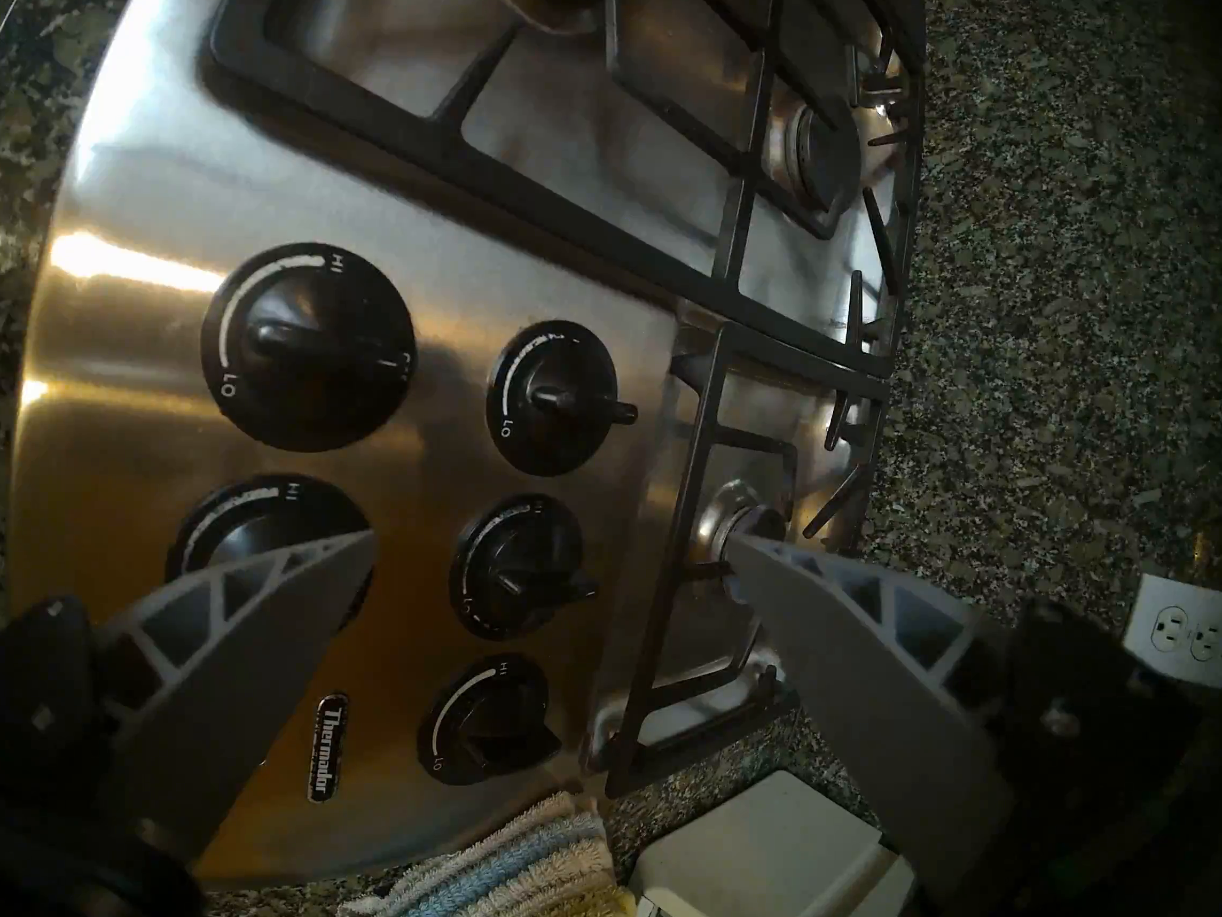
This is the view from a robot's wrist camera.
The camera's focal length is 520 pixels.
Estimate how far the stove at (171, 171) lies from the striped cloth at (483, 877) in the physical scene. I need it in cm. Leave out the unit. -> 31.3
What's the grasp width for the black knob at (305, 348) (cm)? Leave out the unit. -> 6.7
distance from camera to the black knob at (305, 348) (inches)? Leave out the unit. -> 5.6
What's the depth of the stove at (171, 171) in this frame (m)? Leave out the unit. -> 0.136
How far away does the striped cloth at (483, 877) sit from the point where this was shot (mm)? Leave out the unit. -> 212
